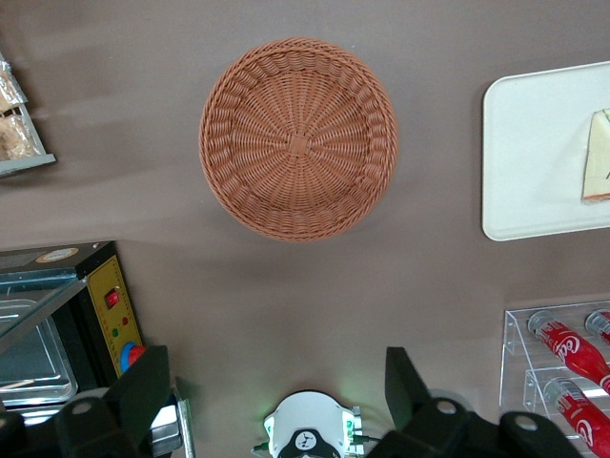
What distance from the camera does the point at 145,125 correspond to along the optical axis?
1.942 ft

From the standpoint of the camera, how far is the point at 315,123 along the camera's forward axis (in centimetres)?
57.3

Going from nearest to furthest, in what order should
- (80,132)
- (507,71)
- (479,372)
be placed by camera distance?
(507,71) → (80,132) → (479,372)

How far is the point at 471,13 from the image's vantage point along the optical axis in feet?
1.76

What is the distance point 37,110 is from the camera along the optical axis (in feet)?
1.93

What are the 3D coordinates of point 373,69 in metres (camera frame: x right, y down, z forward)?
(0.100, -0.251, 0.561)

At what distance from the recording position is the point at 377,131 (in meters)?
0.56

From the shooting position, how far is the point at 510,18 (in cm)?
53.8

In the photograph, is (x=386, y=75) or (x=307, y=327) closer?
(x=386, y=75)

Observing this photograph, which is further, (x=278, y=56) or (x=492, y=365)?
(x=492, y=365)

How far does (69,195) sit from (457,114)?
65.9cm

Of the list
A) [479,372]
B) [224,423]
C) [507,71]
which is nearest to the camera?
[507,71]

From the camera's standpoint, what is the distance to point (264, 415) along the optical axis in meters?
0.78

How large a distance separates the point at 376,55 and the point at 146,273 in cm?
53.9

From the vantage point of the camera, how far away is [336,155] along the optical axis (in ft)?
1.93

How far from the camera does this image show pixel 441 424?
0.317 feet

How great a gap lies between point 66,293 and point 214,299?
0.801 ft

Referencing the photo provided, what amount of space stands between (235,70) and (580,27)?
1.661 feet

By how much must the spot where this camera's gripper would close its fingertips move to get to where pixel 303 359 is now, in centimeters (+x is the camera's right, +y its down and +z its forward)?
(0.4, 19.6, 56.9)

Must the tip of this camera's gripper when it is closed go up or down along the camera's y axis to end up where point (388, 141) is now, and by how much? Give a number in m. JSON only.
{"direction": "up", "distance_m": 0.188}

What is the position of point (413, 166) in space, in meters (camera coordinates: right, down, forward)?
(0.174, -0.111, 0.608)

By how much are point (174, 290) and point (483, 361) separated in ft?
2.02

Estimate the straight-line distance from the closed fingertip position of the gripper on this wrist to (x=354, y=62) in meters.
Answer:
0.45

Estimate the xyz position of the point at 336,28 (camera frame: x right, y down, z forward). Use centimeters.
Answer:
(4.3, -30.4, 54.4)

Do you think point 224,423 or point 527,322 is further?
point 224,423

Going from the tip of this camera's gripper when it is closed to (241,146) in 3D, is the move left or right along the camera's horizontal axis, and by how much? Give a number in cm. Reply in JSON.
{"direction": "left", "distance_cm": 9.3}

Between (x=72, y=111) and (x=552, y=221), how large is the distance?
0.82 m
